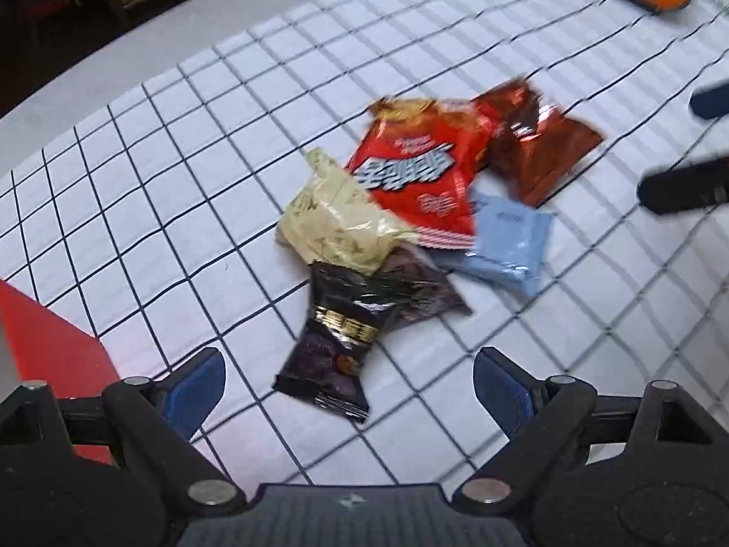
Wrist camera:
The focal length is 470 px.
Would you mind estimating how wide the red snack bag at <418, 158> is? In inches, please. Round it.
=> Roughly 3in
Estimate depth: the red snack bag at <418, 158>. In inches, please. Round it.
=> Roughly 10in
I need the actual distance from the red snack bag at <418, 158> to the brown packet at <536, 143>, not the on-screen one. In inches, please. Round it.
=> Roughly 3in
